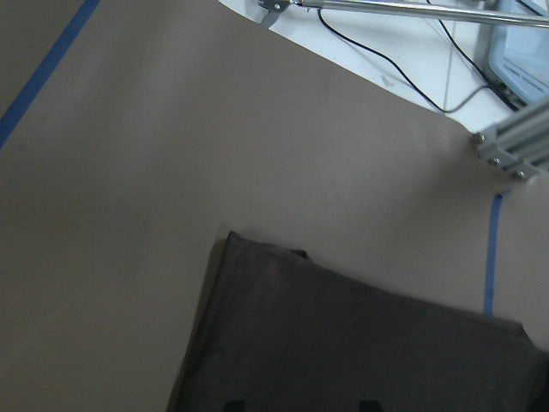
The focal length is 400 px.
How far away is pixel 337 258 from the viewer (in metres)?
0.312

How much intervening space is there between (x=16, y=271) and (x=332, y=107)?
0.271 meters

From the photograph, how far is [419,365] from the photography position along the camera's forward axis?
0.308 meters

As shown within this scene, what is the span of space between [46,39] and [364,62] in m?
0.390

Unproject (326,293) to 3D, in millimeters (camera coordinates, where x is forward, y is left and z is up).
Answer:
(299, -39, -63)

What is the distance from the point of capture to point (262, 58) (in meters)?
0.348

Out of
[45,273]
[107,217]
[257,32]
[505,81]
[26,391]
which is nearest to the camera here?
[26,391]

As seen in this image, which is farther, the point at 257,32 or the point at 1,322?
the point at 257,32

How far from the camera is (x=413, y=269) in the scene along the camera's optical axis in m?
0.335

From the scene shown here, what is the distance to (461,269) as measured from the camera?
0.352m

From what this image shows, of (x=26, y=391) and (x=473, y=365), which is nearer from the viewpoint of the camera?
(x=26, y=391)

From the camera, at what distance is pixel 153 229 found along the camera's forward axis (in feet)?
0.886

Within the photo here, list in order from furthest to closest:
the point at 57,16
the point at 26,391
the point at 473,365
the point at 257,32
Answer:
1. the point at 257,32
2. the point at 473,365
3. the point at 57,16
4. the point at 26,391

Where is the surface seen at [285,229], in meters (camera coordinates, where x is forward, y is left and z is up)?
(0.305, -0.008, -0.016)

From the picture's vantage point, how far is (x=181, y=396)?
24.4cm

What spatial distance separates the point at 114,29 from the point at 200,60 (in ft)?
0.222

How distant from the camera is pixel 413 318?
0.318 meters

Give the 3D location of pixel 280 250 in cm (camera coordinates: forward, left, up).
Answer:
(29.6, -0.4, -3.1)

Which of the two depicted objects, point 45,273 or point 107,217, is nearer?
point 45,273

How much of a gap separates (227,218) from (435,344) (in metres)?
0.194

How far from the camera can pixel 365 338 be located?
29.9 cm

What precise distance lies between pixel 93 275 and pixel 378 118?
0.906ft

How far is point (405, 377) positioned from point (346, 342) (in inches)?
2.18
